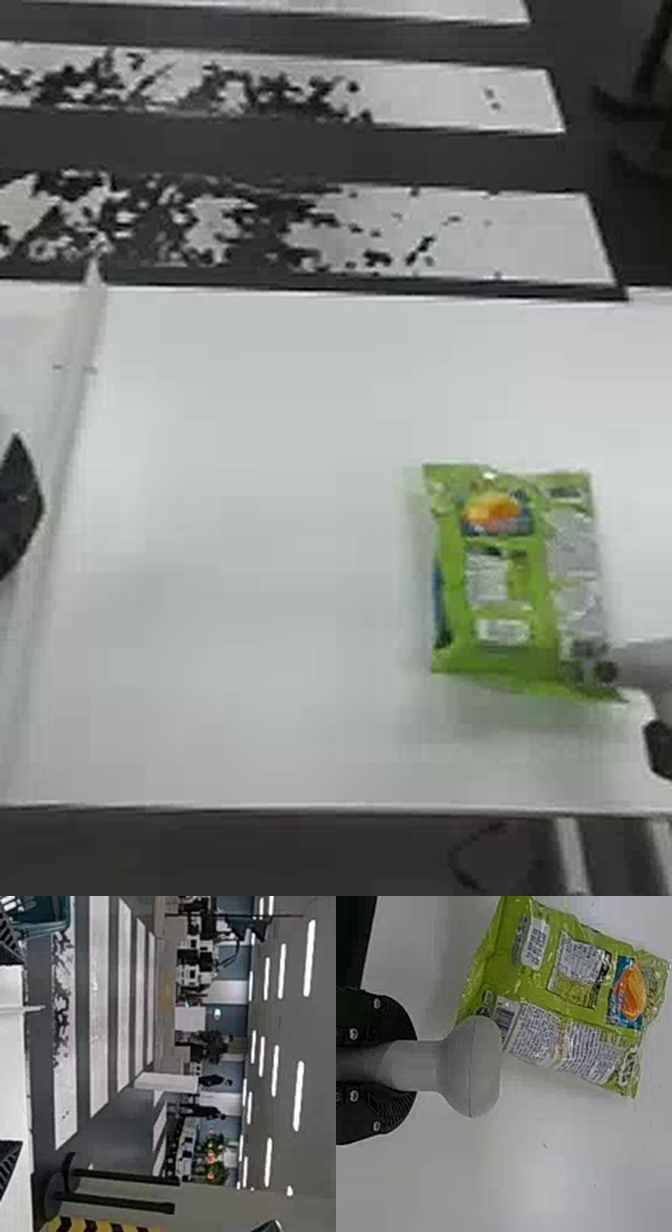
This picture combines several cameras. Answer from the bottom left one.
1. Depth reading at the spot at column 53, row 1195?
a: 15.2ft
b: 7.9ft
b
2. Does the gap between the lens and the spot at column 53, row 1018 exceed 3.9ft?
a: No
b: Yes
b
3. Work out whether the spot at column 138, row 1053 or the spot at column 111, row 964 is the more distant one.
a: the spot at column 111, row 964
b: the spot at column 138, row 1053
b
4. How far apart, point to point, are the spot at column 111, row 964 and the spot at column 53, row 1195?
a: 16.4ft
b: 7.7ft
b
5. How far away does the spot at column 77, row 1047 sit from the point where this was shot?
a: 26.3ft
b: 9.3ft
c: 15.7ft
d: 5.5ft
b
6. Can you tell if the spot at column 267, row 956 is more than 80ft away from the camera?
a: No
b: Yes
a
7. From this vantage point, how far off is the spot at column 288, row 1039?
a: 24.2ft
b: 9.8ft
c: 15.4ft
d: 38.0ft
a
